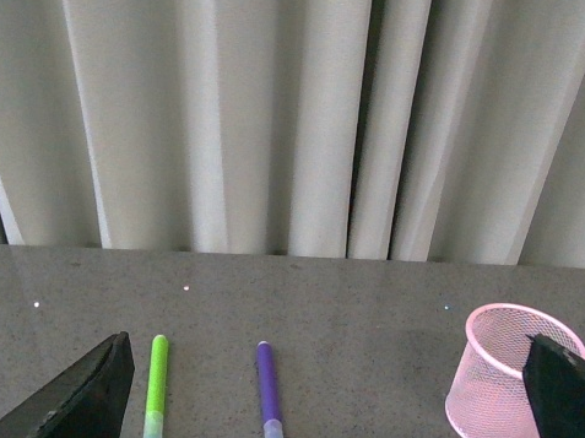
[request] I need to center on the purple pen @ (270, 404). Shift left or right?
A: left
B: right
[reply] A
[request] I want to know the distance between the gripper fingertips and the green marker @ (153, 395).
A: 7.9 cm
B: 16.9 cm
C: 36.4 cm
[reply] C
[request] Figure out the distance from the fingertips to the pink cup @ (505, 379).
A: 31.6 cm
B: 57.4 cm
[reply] A
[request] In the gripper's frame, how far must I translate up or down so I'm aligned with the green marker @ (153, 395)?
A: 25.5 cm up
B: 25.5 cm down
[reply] B
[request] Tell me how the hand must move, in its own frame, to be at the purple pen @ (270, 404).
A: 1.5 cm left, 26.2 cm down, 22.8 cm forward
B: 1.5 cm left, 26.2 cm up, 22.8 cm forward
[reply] A
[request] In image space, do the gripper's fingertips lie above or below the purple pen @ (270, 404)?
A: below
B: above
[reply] B
